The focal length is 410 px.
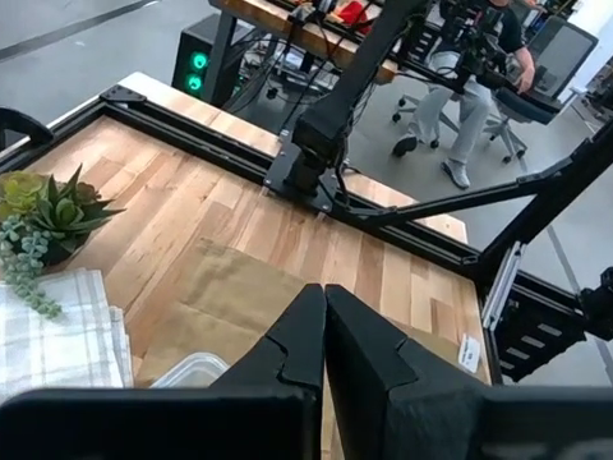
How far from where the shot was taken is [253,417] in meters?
0.035

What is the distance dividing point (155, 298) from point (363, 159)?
2.427m

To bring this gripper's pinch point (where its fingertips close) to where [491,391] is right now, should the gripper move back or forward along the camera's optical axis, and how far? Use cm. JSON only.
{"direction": "back", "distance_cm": 7.3}

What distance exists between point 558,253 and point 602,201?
4.958ft

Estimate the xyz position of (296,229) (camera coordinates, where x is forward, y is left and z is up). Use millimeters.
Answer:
(684, 17, 1)

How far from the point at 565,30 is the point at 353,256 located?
12.813 ft

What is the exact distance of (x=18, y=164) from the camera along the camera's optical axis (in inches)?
21.37

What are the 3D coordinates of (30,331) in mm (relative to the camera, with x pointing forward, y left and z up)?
(385, 266, -98)

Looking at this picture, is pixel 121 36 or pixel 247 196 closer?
pixel 247 196

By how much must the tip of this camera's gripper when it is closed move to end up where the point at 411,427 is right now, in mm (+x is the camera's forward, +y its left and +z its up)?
(-58, -7, -4)

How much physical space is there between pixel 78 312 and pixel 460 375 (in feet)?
1.462

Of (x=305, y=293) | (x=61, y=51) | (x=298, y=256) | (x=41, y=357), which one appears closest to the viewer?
(x=305, y=293)

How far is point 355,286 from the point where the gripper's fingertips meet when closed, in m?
0.538

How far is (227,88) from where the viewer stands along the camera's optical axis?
2.051 meters

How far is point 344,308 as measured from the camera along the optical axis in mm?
89

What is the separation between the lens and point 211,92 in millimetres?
1793

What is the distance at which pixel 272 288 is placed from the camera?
57.2 cm

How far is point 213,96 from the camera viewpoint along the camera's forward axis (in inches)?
72.44

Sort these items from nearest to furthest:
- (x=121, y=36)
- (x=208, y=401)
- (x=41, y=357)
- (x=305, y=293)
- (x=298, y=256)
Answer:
(x=208, y=401), (x=305, y=293), (x=41, y=357), (x=298, y=256), (x=121, y=36)

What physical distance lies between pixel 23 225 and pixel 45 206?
0.034 meters

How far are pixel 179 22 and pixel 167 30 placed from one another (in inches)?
10.76

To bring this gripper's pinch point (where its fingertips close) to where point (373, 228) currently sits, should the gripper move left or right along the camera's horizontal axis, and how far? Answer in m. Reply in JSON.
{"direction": "right", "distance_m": 0.112}

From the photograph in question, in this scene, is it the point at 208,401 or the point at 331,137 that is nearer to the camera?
the point at 208,401

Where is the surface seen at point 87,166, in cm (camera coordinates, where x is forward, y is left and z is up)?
(60.5, 32.7, 9.4)

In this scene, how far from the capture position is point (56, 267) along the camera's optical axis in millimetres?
471

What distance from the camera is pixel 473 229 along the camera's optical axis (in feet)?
8.827

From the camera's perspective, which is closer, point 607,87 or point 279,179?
point 279,179
